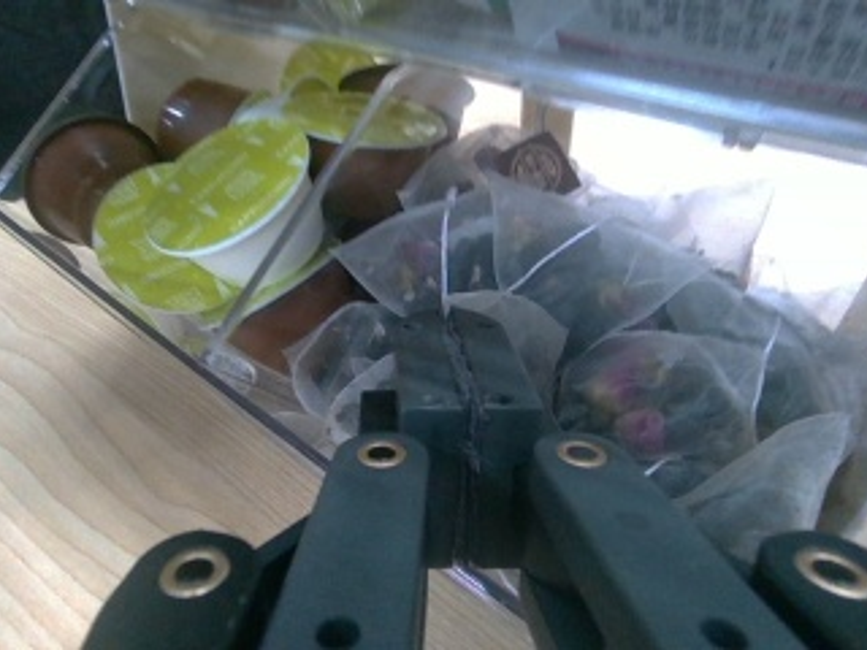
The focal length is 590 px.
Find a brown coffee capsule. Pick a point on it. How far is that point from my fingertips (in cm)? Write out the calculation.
Where the fingertips would meet: at (441, 358), depth ~ 11.2 cm
Brown coffee capsule: at (98, 147), depth ~ 21.1 cm
Ahead = object depth - fingertip depth = 21.1 - 11.2 = 9.9 cm
Right of the fingertips ~ -11.5 cm
Down from the fingertips ~ -7.0 cm
Straight-line distance = sqrt(ahead**2 + right**2 + down**2) = sqrt(9.9**2 + (-11.5)**2 + (-7.0)**2) = 16.7 cm
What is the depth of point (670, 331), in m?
0.133
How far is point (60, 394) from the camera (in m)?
0.245
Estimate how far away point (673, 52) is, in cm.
9.2
